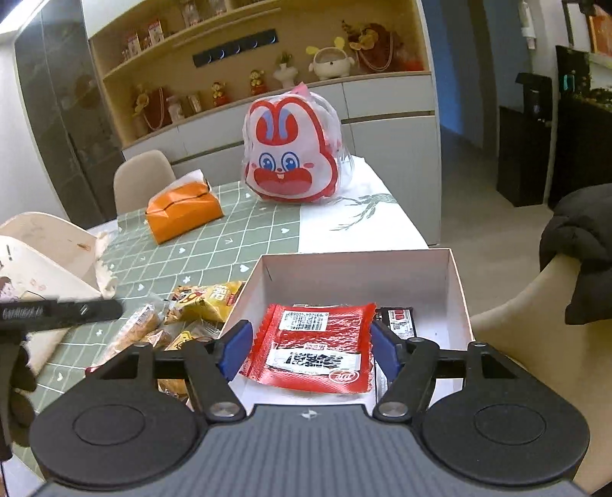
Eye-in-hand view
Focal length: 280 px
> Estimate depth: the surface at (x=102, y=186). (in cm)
Roughly 146.7 cm
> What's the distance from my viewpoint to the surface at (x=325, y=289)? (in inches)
Roughly 11.7 in
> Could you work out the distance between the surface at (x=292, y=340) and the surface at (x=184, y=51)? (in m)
Roughly 1.714 m
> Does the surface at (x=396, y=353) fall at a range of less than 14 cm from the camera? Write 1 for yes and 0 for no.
1
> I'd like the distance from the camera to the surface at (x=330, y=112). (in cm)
Roughly 44.8 cm
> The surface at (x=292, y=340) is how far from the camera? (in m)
Roughly 0.250 m
